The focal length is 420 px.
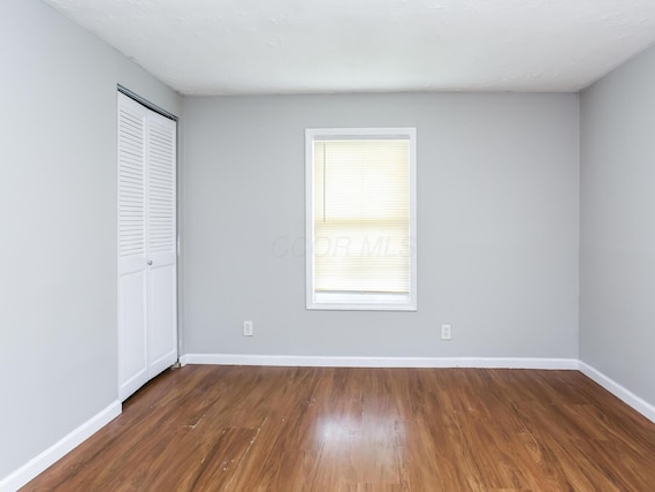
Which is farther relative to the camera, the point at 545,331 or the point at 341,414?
the point at 545,331

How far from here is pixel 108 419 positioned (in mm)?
2800

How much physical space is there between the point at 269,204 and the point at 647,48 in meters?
3.03

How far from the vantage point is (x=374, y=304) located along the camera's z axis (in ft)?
12.4

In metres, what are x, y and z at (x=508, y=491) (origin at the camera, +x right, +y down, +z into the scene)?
(0.87, 1.18, 1.98)

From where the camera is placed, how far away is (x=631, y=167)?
2.89 metres

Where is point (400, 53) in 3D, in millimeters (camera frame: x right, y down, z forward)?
(498, -1316, 2846)

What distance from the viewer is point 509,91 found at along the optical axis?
3610 mm

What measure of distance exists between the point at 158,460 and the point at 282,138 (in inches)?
105

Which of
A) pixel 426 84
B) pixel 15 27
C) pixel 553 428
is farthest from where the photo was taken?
pixel 426 84

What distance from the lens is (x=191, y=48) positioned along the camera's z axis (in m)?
2.86

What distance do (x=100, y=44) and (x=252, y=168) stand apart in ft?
4.87

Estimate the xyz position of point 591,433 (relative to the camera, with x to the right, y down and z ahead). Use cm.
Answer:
(162, 115, 251)

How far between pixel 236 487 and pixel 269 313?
6.25ft

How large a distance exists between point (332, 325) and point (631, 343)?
2321 mm

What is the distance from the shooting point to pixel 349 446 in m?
2.43

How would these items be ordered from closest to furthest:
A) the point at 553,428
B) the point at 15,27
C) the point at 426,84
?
the point at 15,27
the point at 553,428
the point at 426,84

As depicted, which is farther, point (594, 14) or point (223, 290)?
point (223, 290)

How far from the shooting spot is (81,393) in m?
2.57

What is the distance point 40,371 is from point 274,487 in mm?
1364

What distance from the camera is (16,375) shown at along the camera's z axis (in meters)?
2.10

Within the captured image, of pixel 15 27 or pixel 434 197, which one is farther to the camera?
pixel 434 197

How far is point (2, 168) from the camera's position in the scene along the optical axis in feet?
6.64
